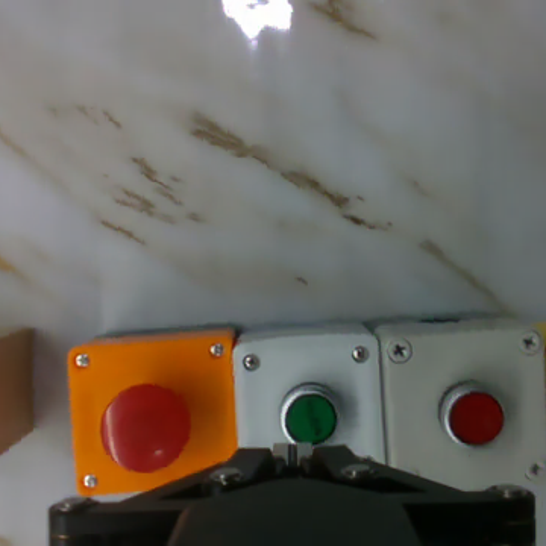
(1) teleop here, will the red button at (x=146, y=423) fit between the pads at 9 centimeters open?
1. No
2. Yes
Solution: 2. Yes
